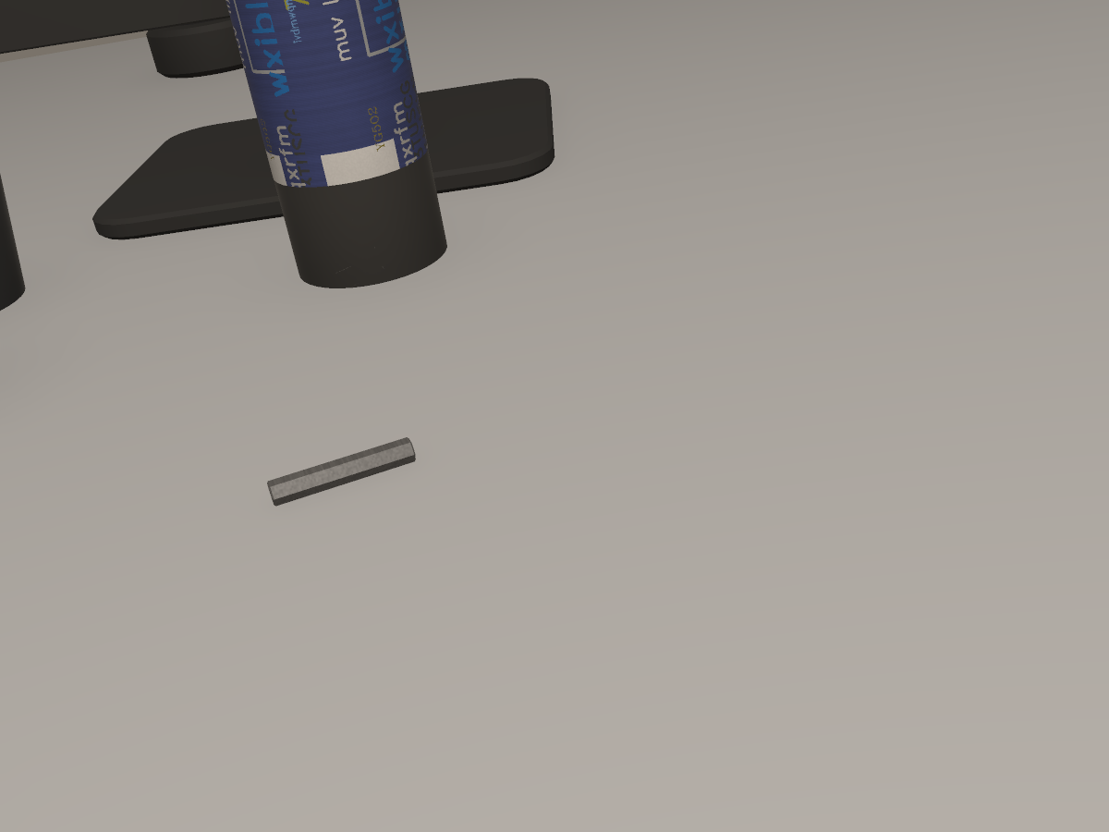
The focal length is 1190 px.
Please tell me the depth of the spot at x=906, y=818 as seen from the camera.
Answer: Around 7.7 inches.
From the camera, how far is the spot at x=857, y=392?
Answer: 12.7 inches or so.
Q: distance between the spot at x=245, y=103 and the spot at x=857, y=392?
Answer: They're about 22.5 inches apart.
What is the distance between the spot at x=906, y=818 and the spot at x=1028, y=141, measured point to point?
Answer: About 14.3 inches.
